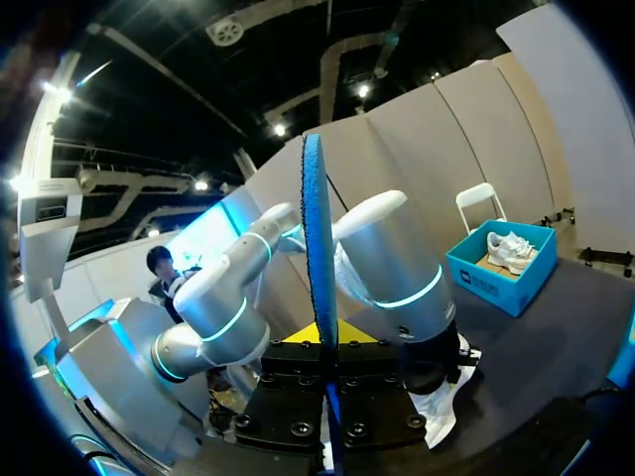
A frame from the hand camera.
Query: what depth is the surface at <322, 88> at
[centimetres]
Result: roughly 372.7 centimetres
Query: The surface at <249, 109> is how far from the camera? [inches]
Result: roughly 135.5 inches
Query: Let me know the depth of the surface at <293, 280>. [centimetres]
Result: roughly 213.1 centimetres
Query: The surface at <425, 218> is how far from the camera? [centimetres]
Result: roughly 197.2 centimetres
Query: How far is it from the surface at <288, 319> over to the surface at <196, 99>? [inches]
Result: roughly 153.4 inches
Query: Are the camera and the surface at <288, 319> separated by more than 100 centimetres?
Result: yes
